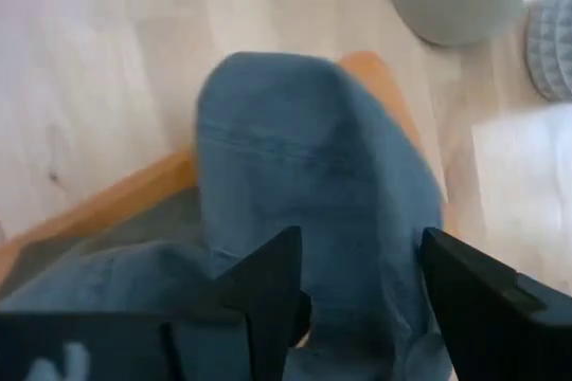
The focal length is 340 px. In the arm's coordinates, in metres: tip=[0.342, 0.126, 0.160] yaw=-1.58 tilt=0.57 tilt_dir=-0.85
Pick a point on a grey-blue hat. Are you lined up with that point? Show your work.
Grey-blue hat: pixel (302, 138)
Going straight down, the gripper lands at: (334, 236)
Offset right in the picture ~ -0.011 m
Offset up in the picture ~ 0.038 m
Picture right, in the arm's axes = (cos(yaw), sin(yaw)) = (cos(-1.58), sin(-1.58)) = (-0.009, -1.000)
Picture up, in the arm's axes = (-sin(yaw), cos(yaw)) = (1.000, -0.009)
Move = offset right * picture right + offset up * picture up = -0.011 * (-0.009, -1.000) + 0.038 * (1.000, -0.009) = (0.038, 0.011) m
New position = tip + move = (0.342, 0.126) + (0.038, 0.011) = (0.380, 0.137) m
Length of the move = sqrt(0.038**2 + 0.011**2) = 0.040 m
Lined up (within 0.02 m)? 0.040 >= 0.02, so no
